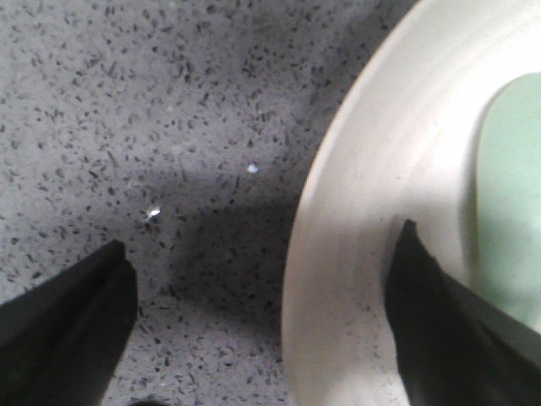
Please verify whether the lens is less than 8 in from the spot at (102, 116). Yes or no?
Yes
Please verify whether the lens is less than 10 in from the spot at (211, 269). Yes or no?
Yes
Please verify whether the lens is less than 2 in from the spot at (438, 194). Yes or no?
No
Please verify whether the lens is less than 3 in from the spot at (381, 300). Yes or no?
No
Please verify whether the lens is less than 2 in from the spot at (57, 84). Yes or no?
No
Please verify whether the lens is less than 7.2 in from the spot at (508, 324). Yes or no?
Yes
